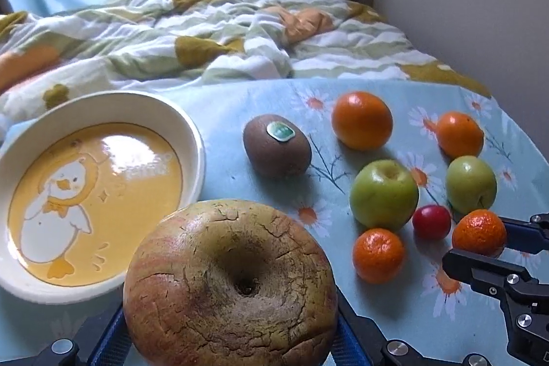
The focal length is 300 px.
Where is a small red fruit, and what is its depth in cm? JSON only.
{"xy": [431, 222], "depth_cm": 19.7}
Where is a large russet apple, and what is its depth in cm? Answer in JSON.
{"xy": [231, 304], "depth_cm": 8.2}
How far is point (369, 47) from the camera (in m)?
0.726
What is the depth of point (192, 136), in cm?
22.0
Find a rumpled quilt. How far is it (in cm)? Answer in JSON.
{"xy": [136, 33], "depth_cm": 69.3}
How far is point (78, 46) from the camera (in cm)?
68.2
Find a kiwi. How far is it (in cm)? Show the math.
Pixel: (276, 146)
Endpoints: (246, 152), (307, 140)
Apparent size = √((307 - 246)² + (152 - 140)²) = 62 px
Real size ≈ 4.9 cm
Distance from the camera = focal length · real size / apparent size = 300 · 4.9 / 62 = 23.7 cm
